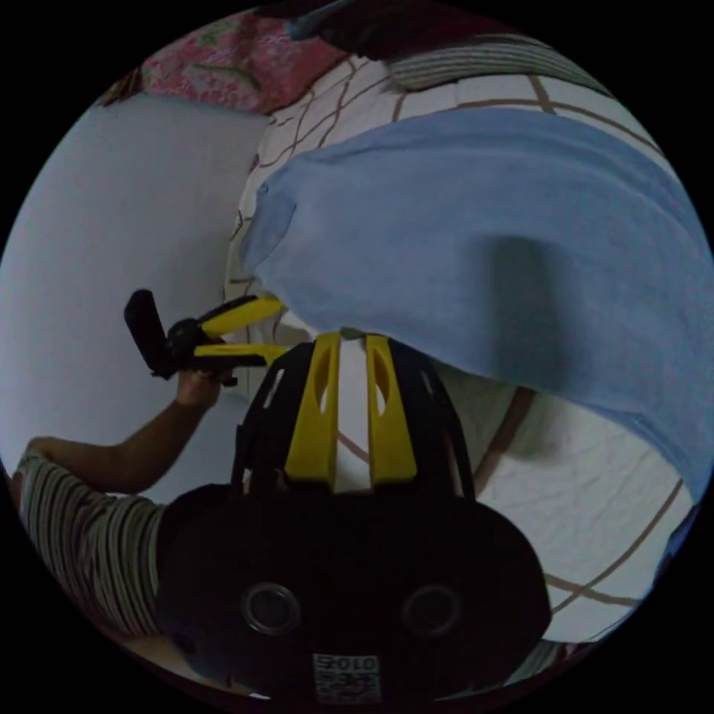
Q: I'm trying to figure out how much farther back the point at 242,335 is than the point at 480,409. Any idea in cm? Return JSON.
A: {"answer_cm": 39.8}
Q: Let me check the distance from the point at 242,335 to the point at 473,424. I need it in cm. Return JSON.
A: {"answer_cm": 58.8}
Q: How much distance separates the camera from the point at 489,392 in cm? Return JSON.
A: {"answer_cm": 13.3}
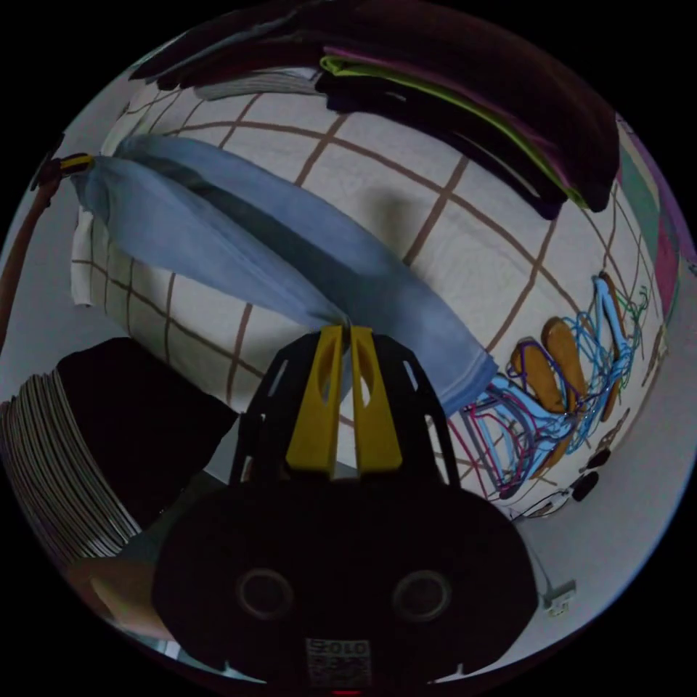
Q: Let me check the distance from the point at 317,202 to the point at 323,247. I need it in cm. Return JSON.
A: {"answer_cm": 7.9}
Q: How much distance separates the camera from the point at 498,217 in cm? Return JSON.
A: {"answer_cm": 25.2}
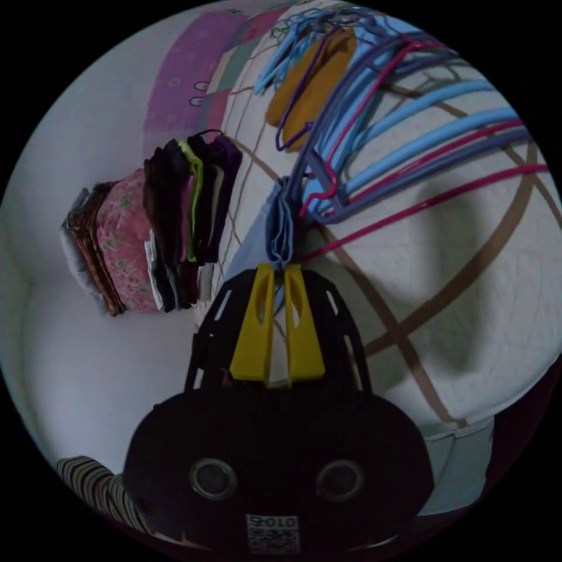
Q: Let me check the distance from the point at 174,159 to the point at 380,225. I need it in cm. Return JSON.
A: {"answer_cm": 58.8}
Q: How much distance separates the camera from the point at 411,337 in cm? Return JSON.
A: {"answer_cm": 14.7}
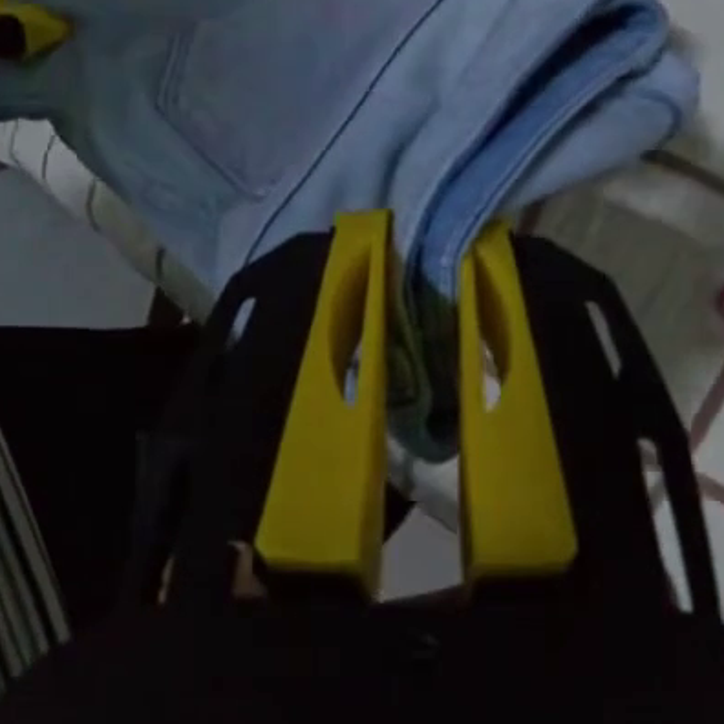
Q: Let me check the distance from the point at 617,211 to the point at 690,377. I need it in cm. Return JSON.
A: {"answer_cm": 15.7}
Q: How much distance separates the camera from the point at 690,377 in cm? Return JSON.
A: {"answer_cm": 37.7}
